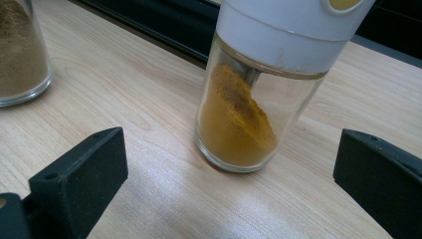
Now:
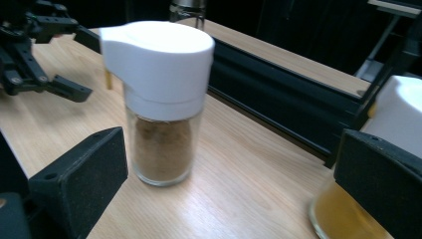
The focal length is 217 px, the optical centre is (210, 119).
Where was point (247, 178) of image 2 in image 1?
[130, 100]
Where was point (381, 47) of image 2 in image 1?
hidden
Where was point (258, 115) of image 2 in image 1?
[164, 39]
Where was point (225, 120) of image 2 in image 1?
[123, 46]
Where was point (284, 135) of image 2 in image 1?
[194, 62]
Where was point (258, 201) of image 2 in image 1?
[136, 122]
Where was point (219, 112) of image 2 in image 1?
[118, 38]
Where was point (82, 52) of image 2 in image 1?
out of view
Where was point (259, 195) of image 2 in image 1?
[140, 117]
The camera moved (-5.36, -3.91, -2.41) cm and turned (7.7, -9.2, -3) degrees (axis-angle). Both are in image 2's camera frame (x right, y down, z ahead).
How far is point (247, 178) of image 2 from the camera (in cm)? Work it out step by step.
Same point in image 1: (130, 100)
Lens distortion: small
Without the rotation = (130, 100) rotated by (-7.7, 9.2, 3) degrees = (168, 126)
Disparity in x = 168 - 247 = -79 px
Pixels from centre = 168 - 210 = -42 px
Depth = (focal length × move right - pixels from centre × move ahead) / disparity = (217 × (-5.36) - (-42) × (-2.41)) / (-79) = (-1163.12 - 101.22) / (-79) = -1264.34 / (-79) = 16.0 cm
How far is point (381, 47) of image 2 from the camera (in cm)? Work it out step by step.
Same point in image 1: hidden, so can't triangulate
Depth by eye ≈ 140.2 cm
